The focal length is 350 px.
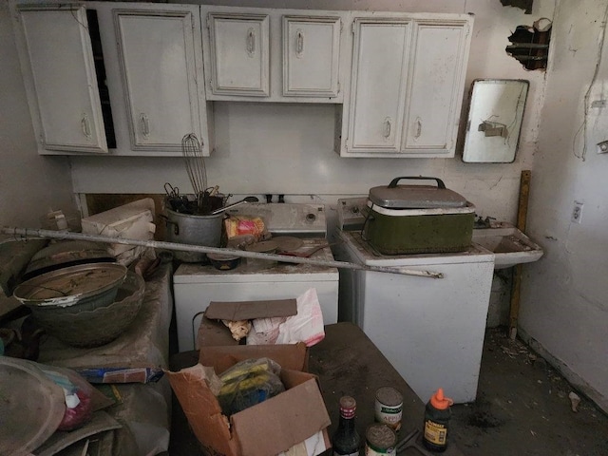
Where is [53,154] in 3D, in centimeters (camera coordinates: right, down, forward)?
(-143, -42, 203)

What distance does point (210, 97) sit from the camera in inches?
77.3

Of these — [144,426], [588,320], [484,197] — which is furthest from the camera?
[484,197]

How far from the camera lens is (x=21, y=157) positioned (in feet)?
5.97

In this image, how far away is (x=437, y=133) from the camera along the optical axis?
213 cm

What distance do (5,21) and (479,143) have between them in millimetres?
2796

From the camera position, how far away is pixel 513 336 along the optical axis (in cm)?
271

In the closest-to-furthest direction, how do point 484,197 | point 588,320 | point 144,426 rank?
point 144,426 < point 588,320 < point 484,197

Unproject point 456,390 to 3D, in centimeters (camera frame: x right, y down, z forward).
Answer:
(90, 96, 210)

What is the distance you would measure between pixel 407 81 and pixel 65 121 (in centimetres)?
189

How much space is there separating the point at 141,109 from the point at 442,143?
5.74ft

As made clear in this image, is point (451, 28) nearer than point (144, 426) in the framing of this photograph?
No

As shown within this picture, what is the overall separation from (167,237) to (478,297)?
1.71 metres

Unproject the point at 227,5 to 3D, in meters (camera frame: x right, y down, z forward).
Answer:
(-0.46, -1.35, 2.15)

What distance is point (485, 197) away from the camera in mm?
2617

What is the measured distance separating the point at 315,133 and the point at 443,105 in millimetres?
803

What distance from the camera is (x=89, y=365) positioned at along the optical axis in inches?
43.0

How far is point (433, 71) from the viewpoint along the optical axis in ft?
6.63

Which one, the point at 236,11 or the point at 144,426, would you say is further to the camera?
the point at 236,11

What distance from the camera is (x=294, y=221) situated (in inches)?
88.1

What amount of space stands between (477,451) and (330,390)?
1249 mm

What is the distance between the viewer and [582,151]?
212cm

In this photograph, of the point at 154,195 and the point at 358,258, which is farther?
the point at 154,195
